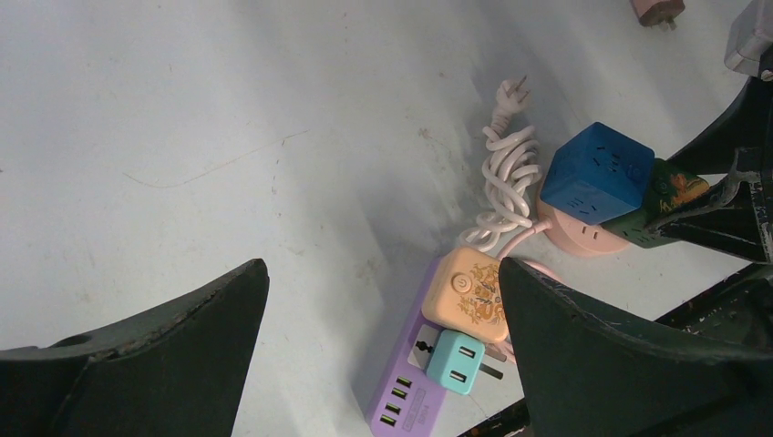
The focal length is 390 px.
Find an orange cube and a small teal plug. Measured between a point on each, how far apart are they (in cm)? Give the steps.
Orange cube: pixel (468, 295), depth ≈ 27.5 cm
Small teal plug: pixel (458, 361), depth ≈ 27.9 cm
Gap across the image ≈ 4.9 cm
Depth gap = 27.9 - 27.5 = 0.4 cm
Distance = √(gap across the image² + depth gap²) = √(4.9² + 0.4²) = 4.9 cm
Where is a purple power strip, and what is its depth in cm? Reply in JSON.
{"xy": [402, 401], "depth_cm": 31.1}
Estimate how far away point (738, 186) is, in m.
0.230
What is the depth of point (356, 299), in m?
0.351
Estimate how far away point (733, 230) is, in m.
0.269
